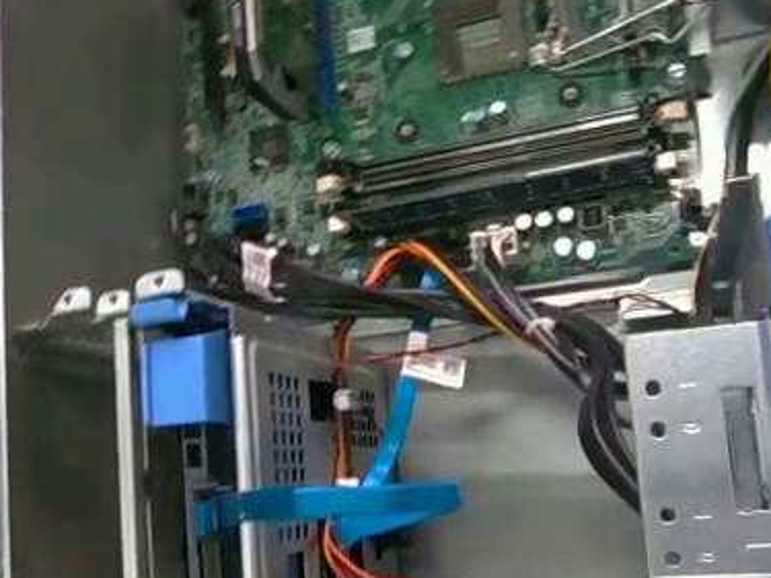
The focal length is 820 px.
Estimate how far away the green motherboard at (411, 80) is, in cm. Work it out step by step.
Real size ≈ 25.0 cm
Opposite edges: (188, 80), (691, 80)
Size in pixels = 691 − 188 = 503 px
Depth = focal length × real size ÷ size in pixels = 820 × 25.0 ÷ 503 = 40.8 cm
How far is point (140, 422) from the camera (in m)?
0.26
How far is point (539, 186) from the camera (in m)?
0.34
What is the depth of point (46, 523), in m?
0.30
